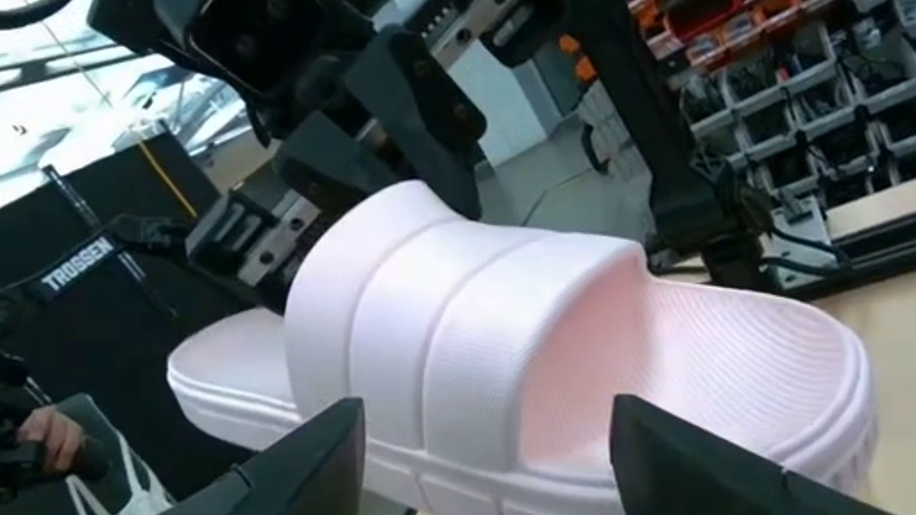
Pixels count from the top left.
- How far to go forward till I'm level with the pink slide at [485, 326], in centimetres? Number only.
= 3.3
